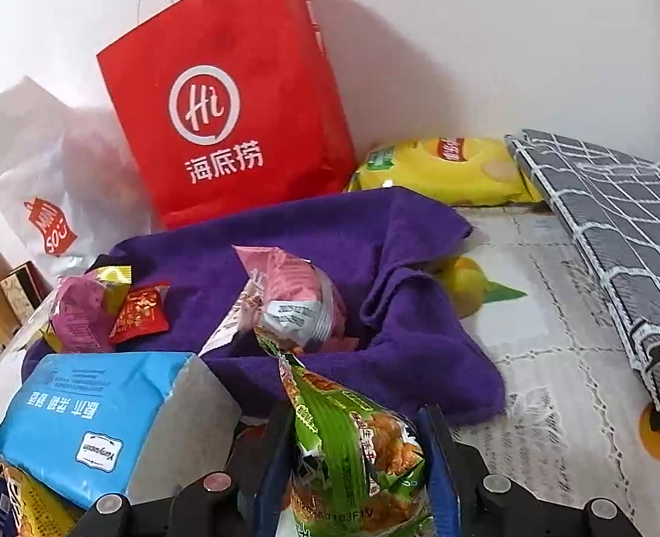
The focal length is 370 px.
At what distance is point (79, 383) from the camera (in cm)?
15.6

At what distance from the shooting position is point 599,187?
0.269 metres

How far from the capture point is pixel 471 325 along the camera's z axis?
0.662ft

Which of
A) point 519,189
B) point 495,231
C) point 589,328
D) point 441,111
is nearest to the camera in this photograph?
point 589,328

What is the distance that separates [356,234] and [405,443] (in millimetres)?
240

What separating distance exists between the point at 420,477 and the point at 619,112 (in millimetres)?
483

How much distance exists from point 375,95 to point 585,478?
16.15 inches

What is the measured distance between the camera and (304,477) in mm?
89

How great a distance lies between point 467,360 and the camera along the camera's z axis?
162 millimetres

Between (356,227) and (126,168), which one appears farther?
(126,168)

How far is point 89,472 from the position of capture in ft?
0.361

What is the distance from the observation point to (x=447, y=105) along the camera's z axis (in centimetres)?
38.4

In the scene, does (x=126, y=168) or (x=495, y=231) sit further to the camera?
(x=126, y=168)

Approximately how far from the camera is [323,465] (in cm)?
8.6

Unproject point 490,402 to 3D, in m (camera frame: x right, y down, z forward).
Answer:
(0.075, 0.061, 0.152)

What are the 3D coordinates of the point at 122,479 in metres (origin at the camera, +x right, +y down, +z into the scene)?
(-0.081, 0.075, 0.106)

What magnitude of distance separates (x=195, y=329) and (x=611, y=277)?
0.284 metres

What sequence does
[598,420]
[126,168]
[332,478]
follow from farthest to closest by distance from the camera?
[126,168], [598,420], [332,478]

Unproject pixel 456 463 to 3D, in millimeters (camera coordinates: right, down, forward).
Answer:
(30, 46, 75)

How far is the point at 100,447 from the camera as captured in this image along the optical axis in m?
0.119

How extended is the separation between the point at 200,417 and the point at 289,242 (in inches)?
8.36

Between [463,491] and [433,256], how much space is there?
0.628ft
